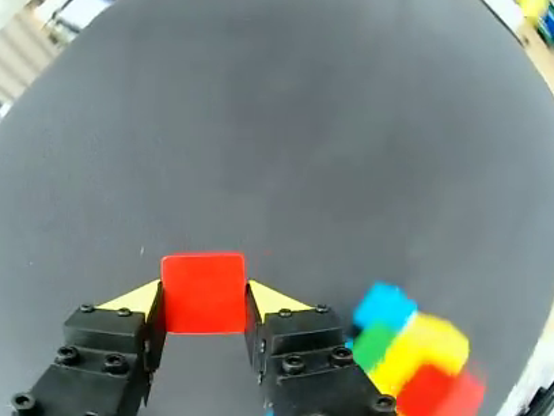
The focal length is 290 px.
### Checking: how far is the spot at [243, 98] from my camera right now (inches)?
about 8 in

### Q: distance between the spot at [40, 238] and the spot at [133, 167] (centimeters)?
about 10 cm

